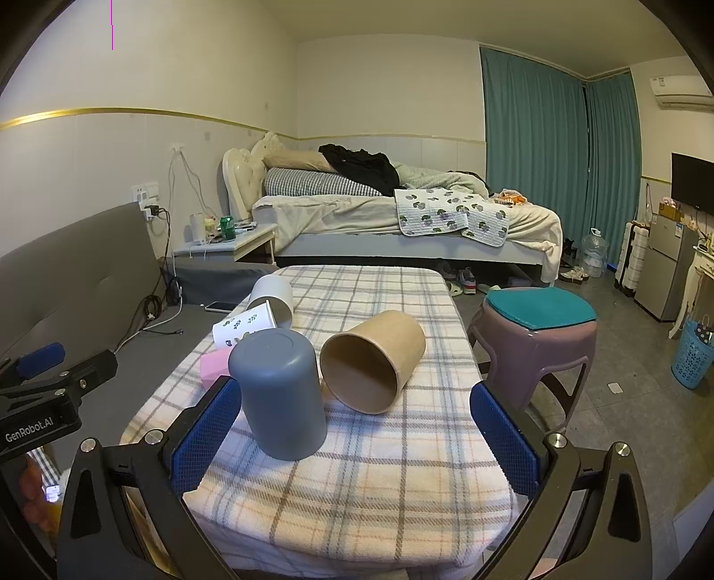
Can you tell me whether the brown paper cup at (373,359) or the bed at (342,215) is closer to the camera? It's the brown paper cup.
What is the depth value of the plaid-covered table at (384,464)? Around 20.0 centimeters.
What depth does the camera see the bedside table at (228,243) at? The depth is 109.7 centimeters.
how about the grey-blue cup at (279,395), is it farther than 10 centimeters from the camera yes
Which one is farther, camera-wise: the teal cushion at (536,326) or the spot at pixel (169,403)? The teal cushion at (536,326) is further away.
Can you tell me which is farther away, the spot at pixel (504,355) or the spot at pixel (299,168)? Looks like the spot at pixel (299,168).
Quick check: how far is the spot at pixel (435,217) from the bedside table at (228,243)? It comes to 106.7 centimeters.
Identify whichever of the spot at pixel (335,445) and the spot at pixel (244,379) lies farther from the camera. The spot at pixel (335,445) sits farther back.
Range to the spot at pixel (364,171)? Estimated at 161.9 centimeters.
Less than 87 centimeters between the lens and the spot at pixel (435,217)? no
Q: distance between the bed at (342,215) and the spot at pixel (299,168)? Around 57.5 centimeters.
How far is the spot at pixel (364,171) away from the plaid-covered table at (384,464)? I'd say 171.1 centimeters.
